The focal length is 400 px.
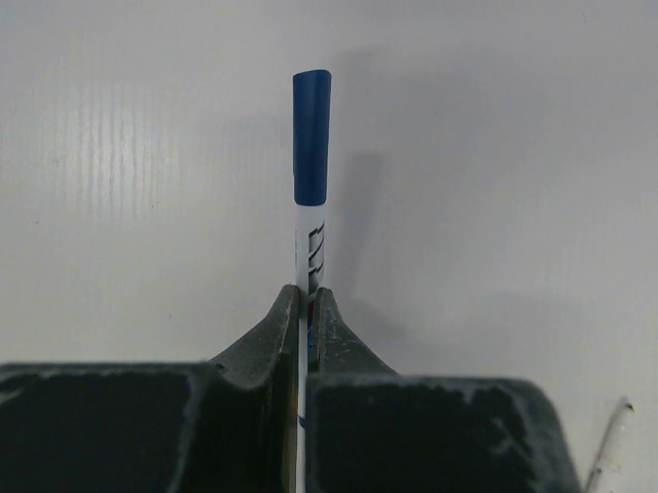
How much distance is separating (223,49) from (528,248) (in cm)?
16.4

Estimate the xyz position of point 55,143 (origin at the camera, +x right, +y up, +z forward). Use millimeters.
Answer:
(-115, 45, 168)

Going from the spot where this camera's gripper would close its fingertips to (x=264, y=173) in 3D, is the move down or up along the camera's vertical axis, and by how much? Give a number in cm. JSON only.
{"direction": "up", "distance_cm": 5.2}

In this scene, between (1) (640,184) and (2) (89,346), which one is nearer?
(2) (89,346)

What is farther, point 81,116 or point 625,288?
point 625,288

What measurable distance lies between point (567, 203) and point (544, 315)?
0.177 feet

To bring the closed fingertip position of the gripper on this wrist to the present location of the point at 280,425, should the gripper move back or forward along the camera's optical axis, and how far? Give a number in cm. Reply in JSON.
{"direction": "back", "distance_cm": 8.6}

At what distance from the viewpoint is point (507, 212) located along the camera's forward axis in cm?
18.6

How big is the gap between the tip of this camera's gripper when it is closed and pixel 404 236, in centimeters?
5.2

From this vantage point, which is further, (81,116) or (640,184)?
(640,184)

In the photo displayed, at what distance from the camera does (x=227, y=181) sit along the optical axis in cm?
17.4

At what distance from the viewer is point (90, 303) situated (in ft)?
0.554

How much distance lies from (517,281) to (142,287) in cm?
16.8

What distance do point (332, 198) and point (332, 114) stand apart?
0.123 ft

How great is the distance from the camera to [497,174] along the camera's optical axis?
0.186 metres

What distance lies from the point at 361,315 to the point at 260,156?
8.3 cm

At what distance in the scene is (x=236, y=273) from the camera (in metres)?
0.174

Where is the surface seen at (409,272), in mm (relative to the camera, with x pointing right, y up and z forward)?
(37, -11, 182)

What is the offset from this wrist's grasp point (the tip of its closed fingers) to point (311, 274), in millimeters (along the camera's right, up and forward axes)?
(-8, 9, 2)

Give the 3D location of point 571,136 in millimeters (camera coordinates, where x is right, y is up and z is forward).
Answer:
(116, 54, 189)

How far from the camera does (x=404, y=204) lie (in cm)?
18.2

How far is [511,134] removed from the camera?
18.6cm

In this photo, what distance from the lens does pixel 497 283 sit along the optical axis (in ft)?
0.609

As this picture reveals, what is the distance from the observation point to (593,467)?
0.622 feet

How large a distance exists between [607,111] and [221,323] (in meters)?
0.206
